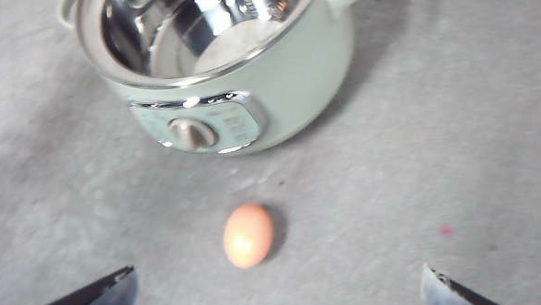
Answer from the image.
Input: how far do the fingers have to go forward to get to the pot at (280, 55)
Round it.
Output: About 0.22 metres, forward only.
Input: To line the hand up with the pot, how far left or right, and how far up or down? Round it.
Output: Approximately 0.01 metres to the left and 0.06 metres up.
Input: Is the egg less than 0.6 metres from where the fingers end? Write 1 for yes and 0 for no.
Output: 1
